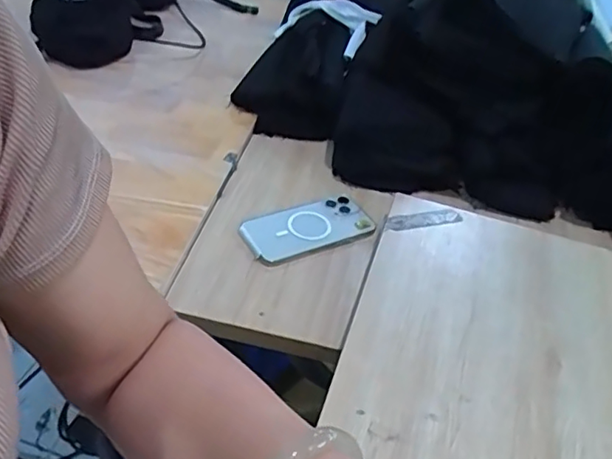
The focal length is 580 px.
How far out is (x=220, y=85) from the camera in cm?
96.2

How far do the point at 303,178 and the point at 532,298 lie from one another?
0.334m

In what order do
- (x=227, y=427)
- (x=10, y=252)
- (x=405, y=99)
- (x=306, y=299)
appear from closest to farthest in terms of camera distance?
(x=10, y=252)
(x=227, y=427)
(x=306, y=299)
(x=405, y=99)

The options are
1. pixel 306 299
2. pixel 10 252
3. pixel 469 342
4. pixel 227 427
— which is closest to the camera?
pixel 10 252

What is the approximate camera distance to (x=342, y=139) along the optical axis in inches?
33.01

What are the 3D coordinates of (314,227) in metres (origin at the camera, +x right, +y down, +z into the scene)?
(0.010, -0.002, 0.712)

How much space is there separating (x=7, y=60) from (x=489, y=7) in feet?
2.167

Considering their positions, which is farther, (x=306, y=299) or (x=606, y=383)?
(x=306, y=299)

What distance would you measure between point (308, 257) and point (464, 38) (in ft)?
1.163

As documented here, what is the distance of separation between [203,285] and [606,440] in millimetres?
406

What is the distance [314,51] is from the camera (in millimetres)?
864

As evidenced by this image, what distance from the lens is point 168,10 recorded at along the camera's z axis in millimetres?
1123

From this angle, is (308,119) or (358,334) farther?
(308,119)

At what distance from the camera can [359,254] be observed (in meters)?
0.700

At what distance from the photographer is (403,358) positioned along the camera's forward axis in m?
0.537

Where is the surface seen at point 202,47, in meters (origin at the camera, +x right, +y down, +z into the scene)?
(-0.188, -0.331, 1.049)

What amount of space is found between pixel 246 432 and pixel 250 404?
1.9 cm

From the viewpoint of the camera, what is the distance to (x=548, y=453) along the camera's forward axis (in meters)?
0.471

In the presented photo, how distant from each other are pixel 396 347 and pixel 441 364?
44 millimetres

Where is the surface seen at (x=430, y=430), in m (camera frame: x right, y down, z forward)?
(0.103, 0.167, 0.479)

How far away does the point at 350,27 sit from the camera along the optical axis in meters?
0.935

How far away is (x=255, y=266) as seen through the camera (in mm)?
661

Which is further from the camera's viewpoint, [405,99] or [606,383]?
[405,99]
